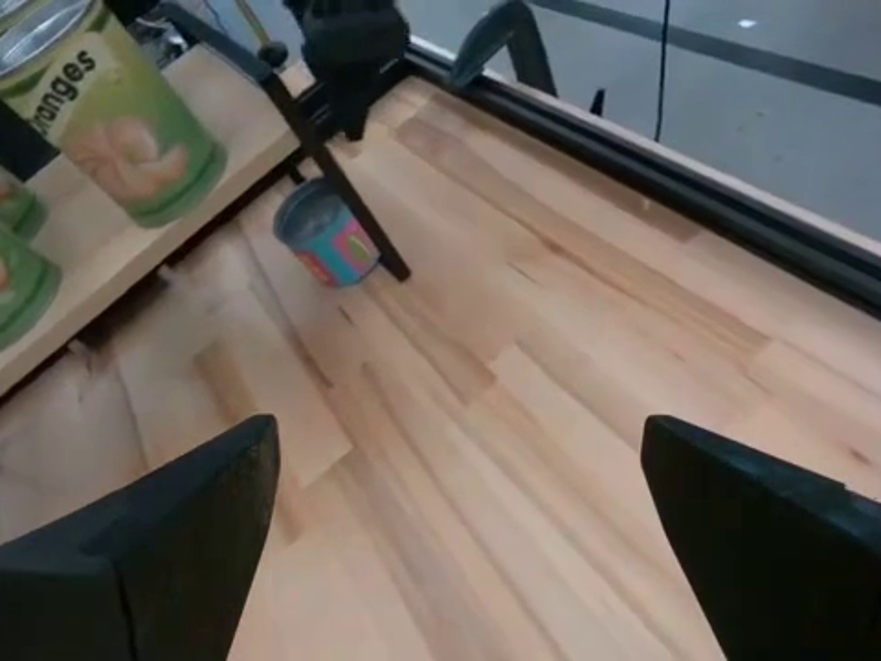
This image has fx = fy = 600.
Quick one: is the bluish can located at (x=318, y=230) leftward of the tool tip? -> yes
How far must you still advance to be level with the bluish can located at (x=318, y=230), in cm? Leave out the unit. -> 32.9
